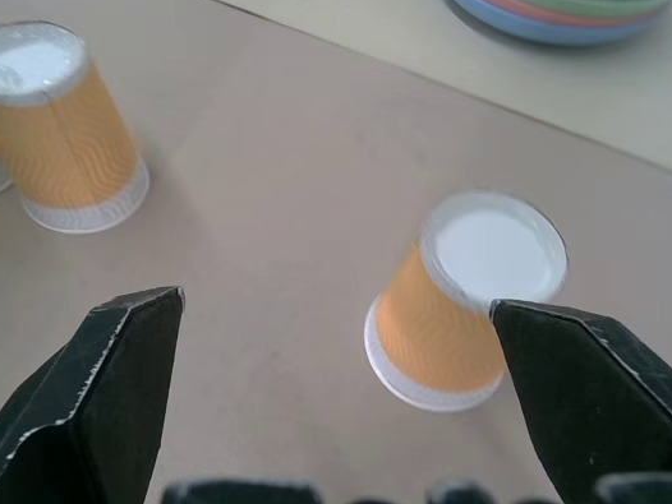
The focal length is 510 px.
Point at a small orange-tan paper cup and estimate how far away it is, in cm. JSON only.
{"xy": [489, 248], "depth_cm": 19.4}
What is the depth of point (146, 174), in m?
0.302
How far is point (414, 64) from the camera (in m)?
0.382
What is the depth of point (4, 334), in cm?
24.8
